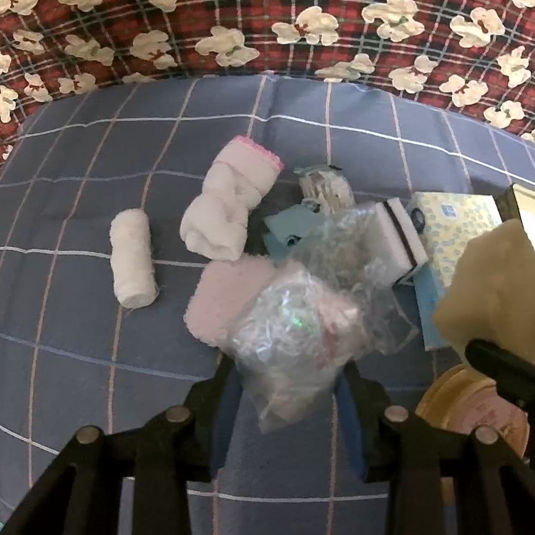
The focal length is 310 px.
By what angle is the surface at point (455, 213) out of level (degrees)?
about 4°
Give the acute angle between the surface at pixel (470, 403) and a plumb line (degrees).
about 90°
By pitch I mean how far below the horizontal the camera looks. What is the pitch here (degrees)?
about 68°
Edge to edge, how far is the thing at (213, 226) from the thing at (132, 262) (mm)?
about 33 millimeters
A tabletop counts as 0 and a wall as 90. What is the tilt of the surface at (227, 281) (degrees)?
about 2°
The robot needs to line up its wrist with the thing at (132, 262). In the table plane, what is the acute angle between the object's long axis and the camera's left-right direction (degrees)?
about 75°
